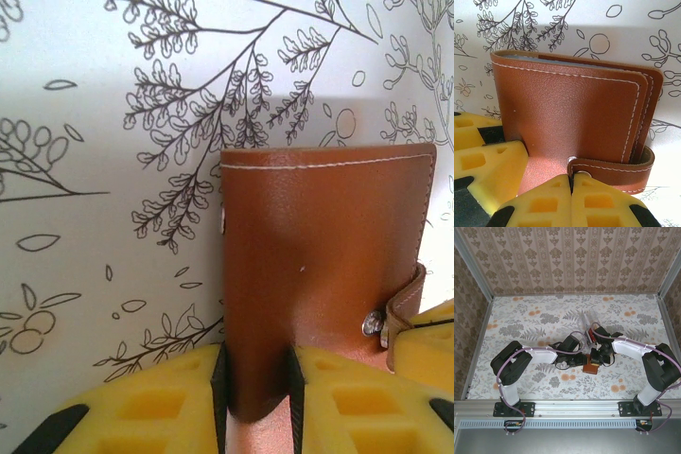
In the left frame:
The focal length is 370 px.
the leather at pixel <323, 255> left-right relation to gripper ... right
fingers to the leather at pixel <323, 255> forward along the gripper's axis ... 0.6 cm
